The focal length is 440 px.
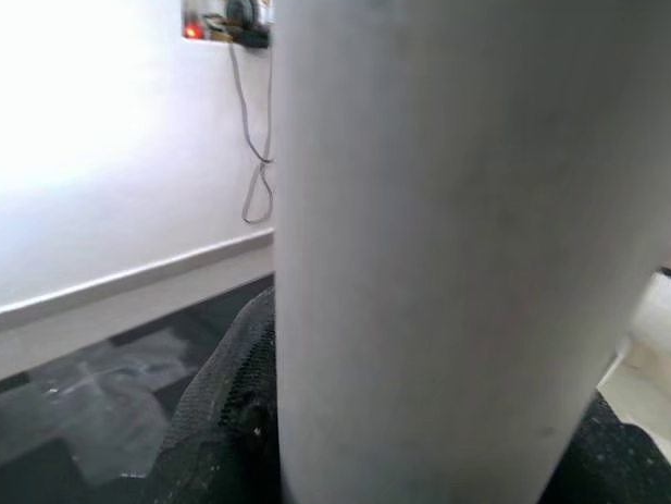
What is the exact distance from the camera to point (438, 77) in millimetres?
39

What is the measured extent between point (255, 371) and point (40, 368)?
31.3 cm

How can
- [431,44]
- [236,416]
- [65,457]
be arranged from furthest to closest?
[65,457] → [236,416] → [431,44]

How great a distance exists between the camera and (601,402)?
0.068 m

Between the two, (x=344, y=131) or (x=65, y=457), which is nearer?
(x=344, y=131)

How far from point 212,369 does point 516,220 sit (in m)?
0.047

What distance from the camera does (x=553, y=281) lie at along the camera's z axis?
4.8 centimetres

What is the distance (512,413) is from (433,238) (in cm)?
2.9

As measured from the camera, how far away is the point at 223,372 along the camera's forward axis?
0.209ft

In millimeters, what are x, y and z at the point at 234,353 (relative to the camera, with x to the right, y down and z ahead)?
(-15, 15, 66)

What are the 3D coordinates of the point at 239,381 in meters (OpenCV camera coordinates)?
(-0.014, 0.018, 0.063)

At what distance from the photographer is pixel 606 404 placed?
0.223ft

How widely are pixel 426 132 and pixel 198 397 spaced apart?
47 mm

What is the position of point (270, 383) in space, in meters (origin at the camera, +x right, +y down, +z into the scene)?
(-0.010, 0.019, 0.064)

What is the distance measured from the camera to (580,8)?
0.116 feet

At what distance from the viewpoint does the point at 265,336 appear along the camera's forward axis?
0.228ft

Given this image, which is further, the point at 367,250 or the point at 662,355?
the point at 662,355

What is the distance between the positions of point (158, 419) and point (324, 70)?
290 millimetres

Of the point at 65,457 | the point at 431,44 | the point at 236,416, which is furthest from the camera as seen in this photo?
the point at 65,457

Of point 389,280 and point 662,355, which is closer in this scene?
point 389,280

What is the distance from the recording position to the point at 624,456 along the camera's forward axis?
0.205 ft

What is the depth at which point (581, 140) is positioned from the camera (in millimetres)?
40

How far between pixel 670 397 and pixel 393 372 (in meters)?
0.341
